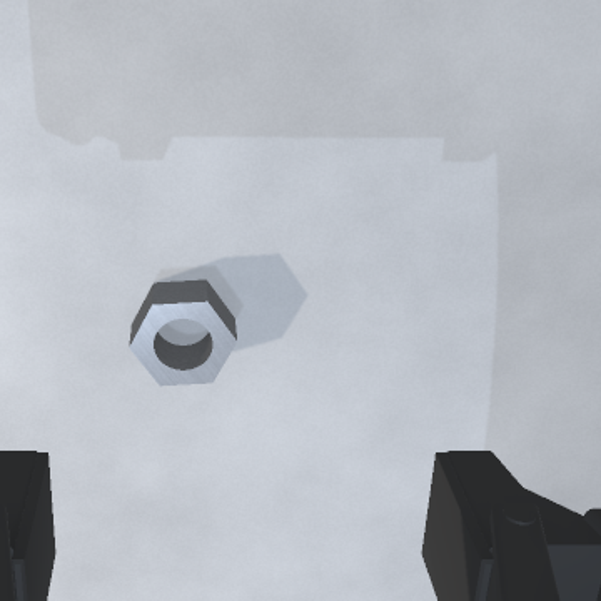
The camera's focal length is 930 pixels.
Measured against the claw, the point at x=418, y=59 lies right.
Horizontally, the nut is offset from the gripper to the left.
The side-to-side move that centers the gripper on the point at x=192, y=429 is 0.007m to the left.
